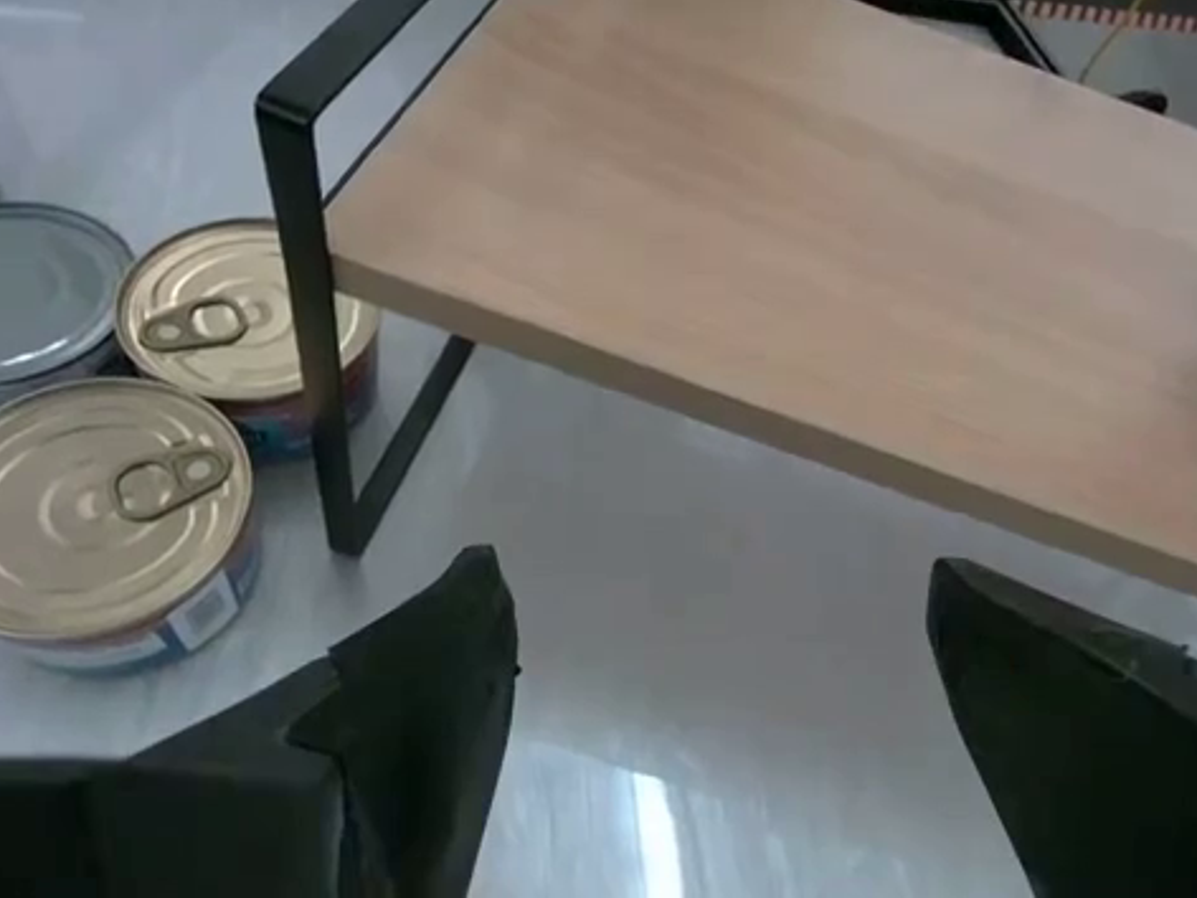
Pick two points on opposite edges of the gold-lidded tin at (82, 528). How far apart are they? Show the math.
Physical span ≈ 9.0 cm
Opposite edges: (82, 381), (82, 670)
Span in the image = 670 - 381 = 289 px
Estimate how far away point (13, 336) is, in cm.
27.6
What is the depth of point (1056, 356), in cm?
20.5
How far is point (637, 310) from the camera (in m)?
0.185
